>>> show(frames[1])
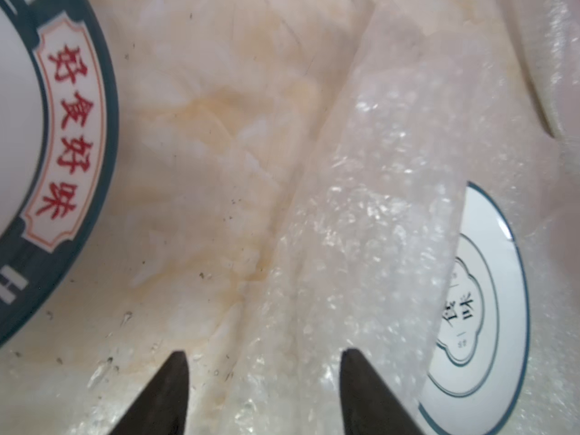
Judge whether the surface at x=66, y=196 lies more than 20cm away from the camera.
Nope
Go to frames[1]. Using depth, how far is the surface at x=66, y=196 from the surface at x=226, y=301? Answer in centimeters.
9.3
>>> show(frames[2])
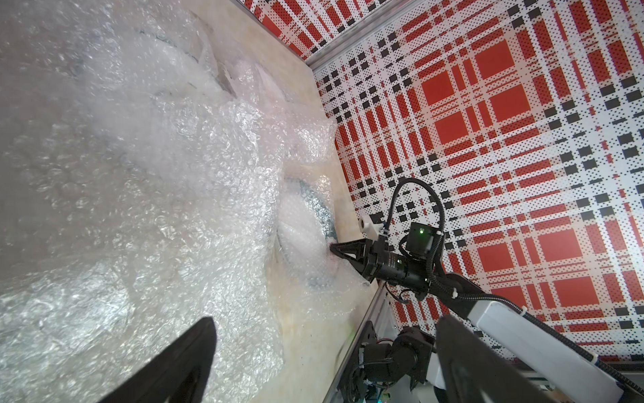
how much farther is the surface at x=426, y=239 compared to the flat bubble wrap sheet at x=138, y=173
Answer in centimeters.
21.4
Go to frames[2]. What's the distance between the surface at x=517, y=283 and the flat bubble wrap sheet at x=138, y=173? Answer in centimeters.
83.8
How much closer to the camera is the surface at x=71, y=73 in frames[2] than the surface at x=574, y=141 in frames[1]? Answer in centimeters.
23.9
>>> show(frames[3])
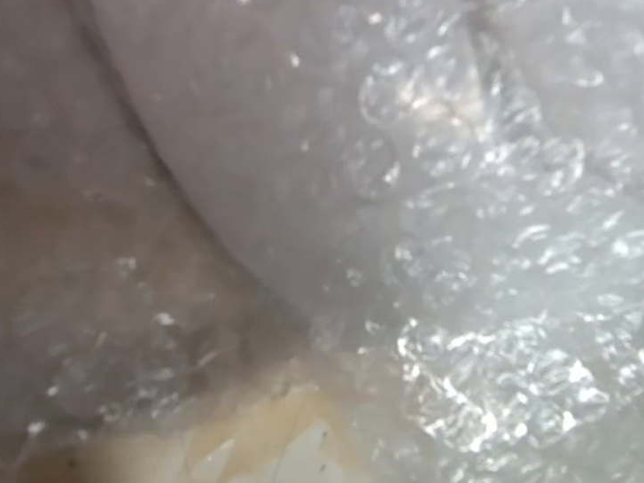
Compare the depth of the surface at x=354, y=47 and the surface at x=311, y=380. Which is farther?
surface at x=311, y=380
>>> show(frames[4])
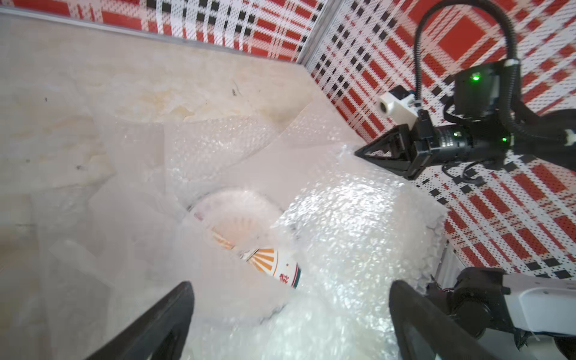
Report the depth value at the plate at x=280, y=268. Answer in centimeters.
30.4
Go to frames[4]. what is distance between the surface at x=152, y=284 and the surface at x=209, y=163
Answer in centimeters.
18.3
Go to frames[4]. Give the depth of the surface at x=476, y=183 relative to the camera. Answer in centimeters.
54.9
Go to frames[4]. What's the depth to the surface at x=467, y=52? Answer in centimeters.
50.1
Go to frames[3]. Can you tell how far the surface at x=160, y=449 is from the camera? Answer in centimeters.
11.4
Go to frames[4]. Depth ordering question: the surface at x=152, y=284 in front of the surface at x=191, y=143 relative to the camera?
Yep
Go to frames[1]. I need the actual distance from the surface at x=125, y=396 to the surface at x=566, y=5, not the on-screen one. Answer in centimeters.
52.2
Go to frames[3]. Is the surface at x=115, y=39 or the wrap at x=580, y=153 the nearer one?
surface at x=115, y=39
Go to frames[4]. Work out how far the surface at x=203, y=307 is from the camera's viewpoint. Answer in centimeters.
23.8
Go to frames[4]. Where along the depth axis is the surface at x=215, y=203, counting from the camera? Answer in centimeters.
31.2
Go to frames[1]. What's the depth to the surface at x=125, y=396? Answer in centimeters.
14.6
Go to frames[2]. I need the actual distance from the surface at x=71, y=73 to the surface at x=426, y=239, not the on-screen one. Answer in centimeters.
51.6
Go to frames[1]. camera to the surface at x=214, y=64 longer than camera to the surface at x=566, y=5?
Nope
